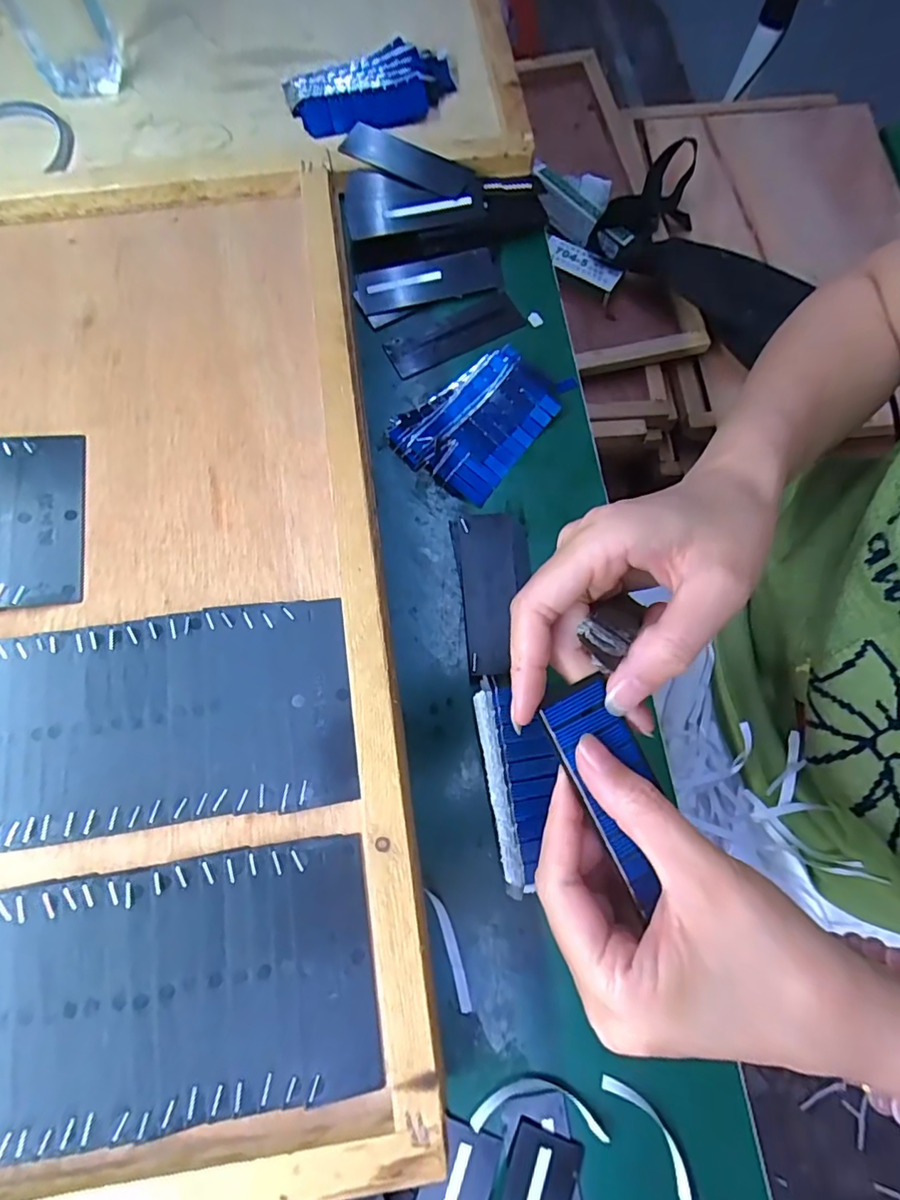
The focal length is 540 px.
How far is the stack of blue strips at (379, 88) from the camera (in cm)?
38.5
